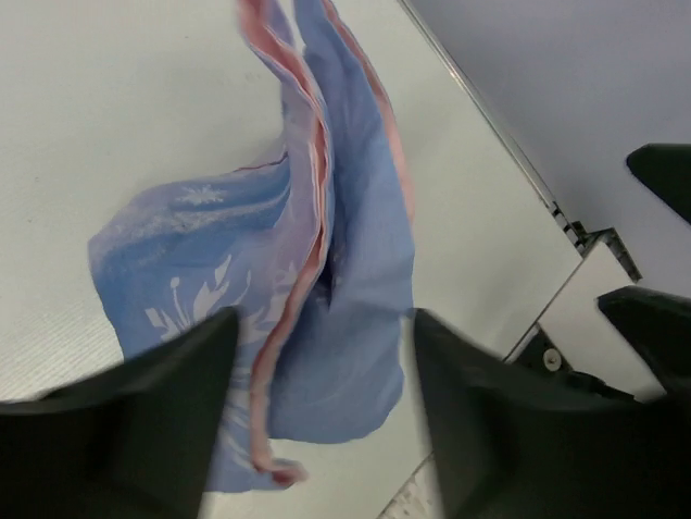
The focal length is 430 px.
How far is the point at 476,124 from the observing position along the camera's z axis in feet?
1.889

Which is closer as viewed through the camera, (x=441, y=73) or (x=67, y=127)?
(x=67, y=127)

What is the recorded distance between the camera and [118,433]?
6.8 centimetres

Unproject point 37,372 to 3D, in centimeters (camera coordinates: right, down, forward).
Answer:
(-26.3, 9.7, 35.4)

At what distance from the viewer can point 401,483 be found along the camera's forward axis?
0.463 m

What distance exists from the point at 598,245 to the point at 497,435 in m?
0.658

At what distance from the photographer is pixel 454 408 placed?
95 mm

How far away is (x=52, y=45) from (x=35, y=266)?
0.208 metres

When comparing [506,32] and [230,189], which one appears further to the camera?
[506,32]

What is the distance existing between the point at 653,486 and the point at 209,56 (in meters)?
0.501

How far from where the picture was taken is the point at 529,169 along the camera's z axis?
0.605 m

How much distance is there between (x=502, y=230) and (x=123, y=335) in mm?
464

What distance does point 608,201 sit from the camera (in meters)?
0.606

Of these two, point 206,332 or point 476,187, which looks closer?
point 206,332

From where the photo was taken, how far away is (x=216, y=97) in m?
0.444

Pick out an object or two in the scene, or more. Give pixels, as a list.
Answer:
- cloth [324, 282]

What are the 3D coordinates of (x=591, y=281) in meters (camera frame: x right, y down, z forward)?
(0.355, 0.032, 0.610)

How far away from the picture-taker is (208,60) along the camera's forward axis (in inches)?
17.55
